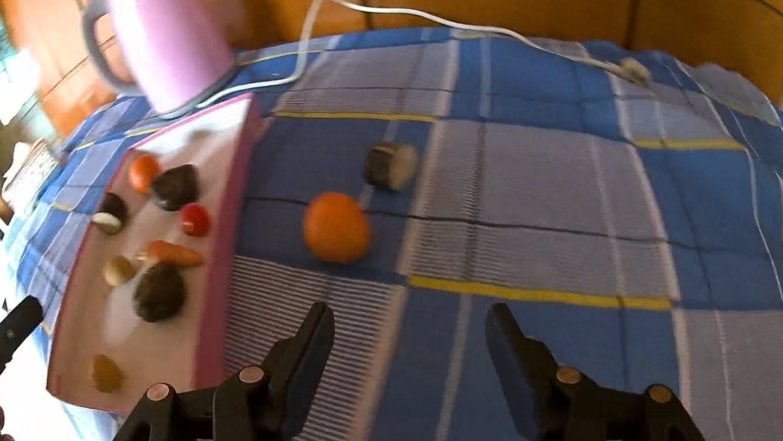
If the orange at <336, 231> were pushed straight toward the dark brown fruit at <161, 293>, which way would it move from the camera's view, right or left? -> left
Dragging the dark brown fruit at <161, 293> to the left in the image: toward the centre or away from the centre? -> away from the centre
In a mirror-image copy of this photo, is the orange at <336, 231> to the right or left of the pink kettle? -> left
